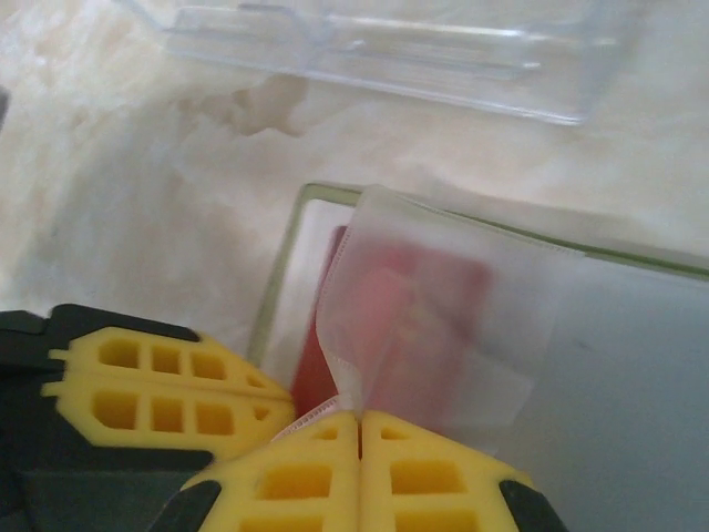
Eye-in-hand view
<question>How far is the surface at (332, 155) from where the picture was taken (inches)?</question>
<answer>6.0 inches from the camera.</answer>
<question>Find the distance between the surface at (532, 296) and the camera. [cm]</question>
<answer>I'd estimate 10.9 centimeters.</answer>
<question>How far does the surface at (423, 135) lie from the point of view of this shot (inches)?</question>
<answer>Approximately 5.4 inches.</answer>
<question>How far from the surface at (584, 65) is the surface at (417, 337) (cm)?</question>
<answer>Close to 8.6 centimeters.</answer>
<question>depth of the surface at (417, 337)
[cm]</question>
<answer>The surface at (417, 337) sits about 12.0 centimeters away.</answer>
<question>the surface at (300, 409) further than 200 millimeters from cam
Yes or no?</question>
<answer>no</answer>
